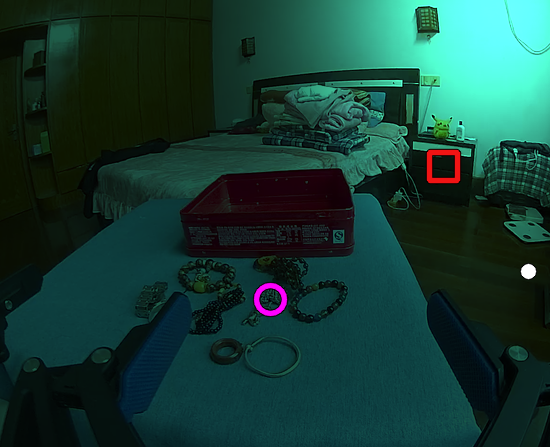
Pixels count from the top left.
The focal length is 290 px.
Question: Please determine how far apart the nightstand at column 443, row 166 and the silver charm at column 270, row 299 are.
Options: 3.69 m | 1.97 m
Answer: 1.97 m

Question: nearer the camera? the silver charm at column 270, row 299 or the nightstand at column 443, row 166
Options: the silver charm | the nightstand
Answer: the silver charm

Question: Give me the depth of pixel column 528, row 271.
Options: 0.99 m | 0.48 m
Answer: 0.99 m

